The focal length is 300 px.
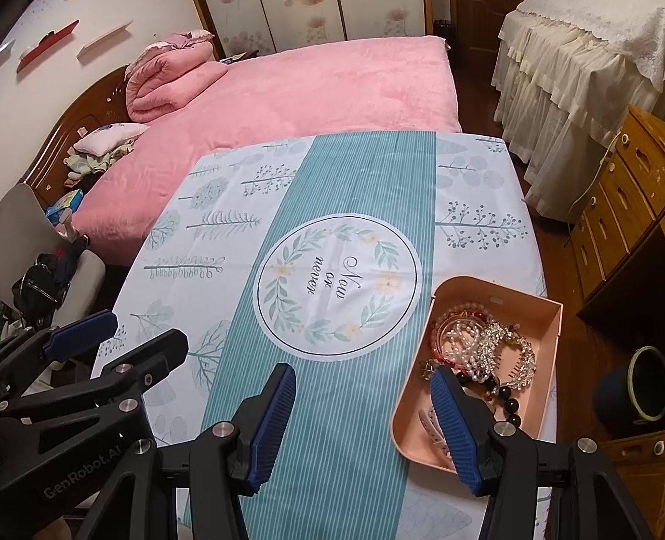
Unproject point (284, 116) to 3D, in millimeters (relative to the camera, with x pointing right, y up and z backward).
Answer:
(-178, 536, -926)

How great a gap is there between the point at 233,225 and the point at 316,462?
0.358 m

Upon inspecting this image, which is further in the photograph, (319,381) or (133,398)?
(319,381)

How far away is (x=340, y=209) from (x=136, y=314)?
1.191 ft

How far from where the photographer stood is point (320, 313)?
0.329 metres

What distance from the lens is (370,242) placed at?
371mm

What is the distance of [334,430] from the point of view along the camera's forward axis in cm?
25.4

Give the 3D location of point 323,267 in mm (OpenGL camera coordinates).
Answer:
(-12, 3, -364)

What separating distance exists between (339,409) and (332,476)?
68 mm

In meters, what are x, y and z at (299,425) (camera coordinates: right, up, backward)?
(-0.036, -0.152, -0.264)

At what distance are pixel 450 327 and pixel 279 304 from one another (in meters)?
0.196

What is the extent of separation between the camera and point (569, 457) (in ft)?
0.163

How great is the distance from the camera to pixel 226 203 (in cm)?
49.0

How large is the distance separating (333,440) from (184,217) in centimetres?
46.2

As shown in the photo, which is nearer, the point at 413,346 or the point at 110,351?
the point at 413,346

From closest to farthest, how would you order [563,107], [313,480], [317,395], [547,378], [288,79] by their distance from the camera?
[547,378]
[313,480]
[317,395]
[563,107]
[288,79]

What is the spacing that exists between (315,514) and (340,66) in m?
1.567

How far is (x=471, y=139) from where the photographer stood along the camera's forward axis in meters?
0.462

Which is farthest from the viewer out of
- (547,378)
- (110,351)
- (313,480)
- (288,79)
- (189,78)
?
(189,78)

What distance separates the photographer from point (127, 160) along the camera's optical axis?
1209 mm

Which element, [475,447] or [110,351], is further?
[110,351]

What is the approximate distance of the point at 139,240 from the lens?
866mm

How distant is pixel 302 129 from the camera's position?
831 mm
